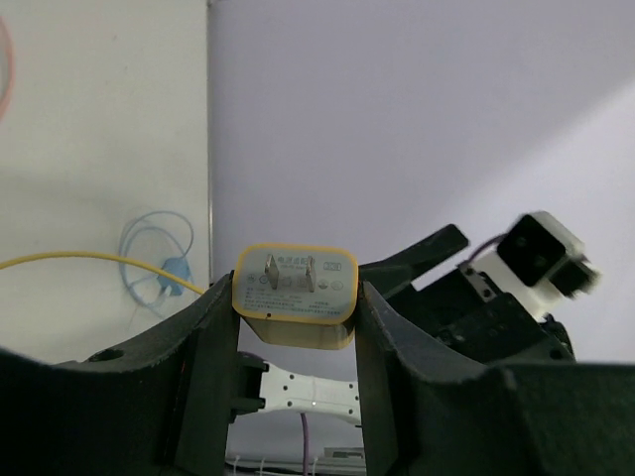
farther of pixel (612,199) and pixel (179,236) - pixel (612,199)
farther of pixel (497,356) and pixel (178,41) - pixel (178,41)
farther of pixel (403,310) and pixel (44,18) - pixel (44,18)
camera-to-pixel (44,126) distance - 37.3 cm
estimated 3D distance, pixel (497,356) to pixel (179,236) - 52.3 cm
